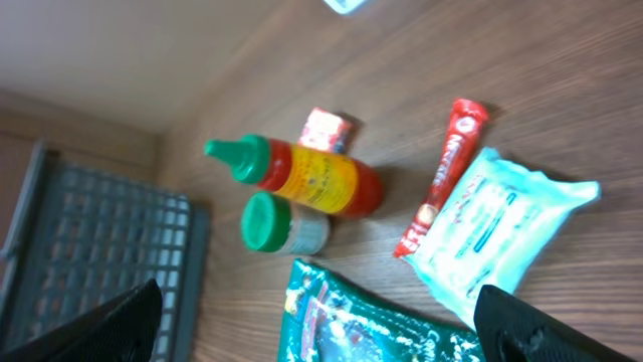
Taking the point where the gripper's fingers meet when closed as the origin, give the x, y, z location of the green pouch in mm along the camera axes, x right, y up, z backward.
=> [26, -108, -223]
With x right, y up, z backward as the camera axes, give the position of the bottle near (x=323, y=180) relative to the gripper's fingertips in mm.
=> [4, 35, -190]
